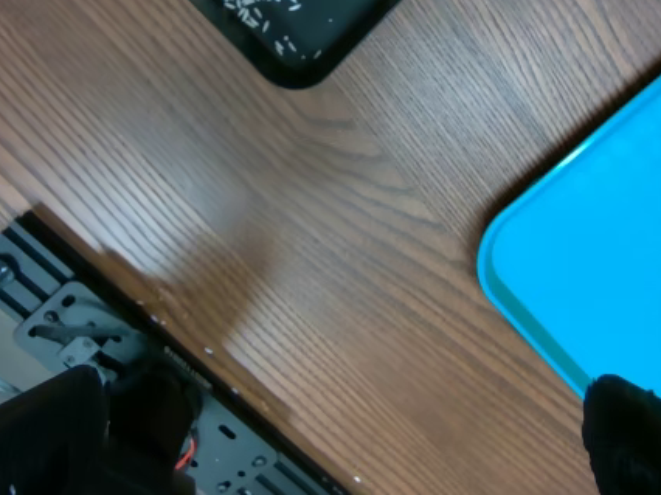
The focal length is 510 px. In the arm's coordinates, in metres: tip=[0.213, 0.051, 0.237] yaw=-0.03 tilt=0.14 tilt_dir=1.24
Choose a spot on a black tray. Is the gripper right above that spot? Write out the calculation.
Black tray: at (343, 3)
Where the gripper would land: (331, 149)
Gap right in the picture ≈ 0.007 m
Gap up in the picture ≈ 0.090 m
Picture right, in the arm's axes = (cos(yaw), sin(yaw)) = (cos(-0.03), sin(-0.03)) = (1.000, -0.030)
Picture up, in the arm's axes = (-sin(yaw), cos(yaw)) = (0.030, 1.000)
Move = gap right × picture right + gap up × picture up = 0.007 × (1.000, -0.030) + 0.090 × (0.030, 1.000) = (0.010, 0.090) m
Goal = tip + move = (0.213, 0.051) + (0.010, 0.090) = (0.223, 0.141) m
Length of the move = √(0.010² + 0.090²) = 0.091 m
Lined up (within 0.02 m)? 0.091 ≥ 0.02, so no
